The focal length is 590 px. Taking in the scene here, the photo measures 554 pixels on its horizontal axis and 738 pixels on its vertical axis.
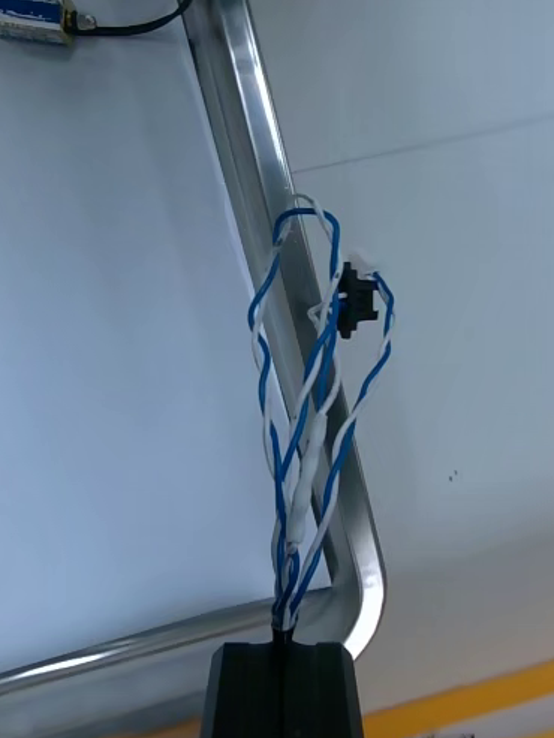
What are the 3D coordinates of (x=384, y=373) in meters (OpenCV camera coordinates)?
(0.045, 0.002, 0.249)

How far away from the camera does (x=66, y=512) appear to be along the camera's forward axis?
0.24m

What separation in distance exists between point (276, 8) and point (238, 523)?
20.9cm

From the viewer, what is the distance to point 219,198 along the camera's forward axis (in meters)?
0.24

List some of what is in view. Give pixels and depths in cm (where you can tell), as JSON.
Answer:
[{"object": "black cable", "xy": [129, 30]}, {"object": "metal tray", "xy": [259, 178], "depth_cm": 21.1}]

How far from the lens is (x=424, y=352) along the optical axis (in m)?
0.25

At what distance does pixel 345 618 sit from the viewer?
229 mm

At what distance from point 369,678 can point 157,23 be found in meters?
0.29

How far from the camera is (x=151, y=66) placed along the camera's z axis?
23.1cm

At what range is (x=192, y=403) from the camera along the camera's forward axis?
24.1cm

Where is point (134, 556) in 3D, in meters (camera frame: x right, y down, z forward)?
(-0.059, 0.077, 0.243)

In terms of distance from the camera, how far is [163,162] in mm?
234

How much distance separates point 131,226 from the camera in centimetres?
23.4

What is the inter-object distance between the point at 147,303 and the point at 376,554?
0.434ft

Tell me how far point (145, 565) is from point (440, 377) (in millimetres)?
146

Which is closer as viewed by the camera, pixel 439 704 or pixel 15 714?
pixel 15 714
